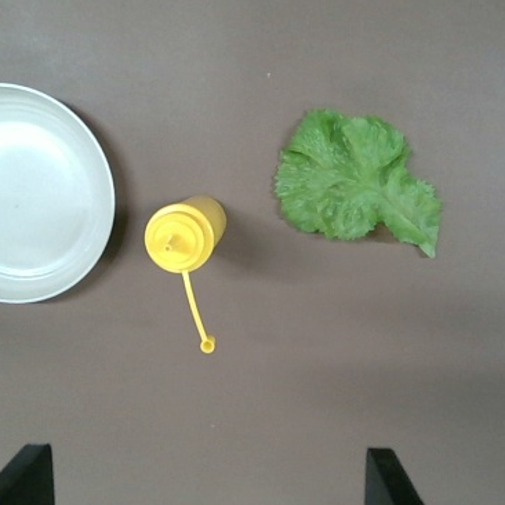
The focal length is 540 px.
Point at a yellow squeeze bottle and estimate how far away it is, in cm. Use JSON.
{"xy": [182, 235], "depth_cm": 35.3}
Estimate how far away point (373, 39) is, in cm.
46.7
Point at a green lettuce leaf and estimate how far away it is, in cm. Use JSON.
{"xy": [345, 181], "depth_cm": 48.0}
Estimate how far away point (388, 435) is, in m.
0.537
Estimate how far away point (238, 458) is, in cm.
54.9
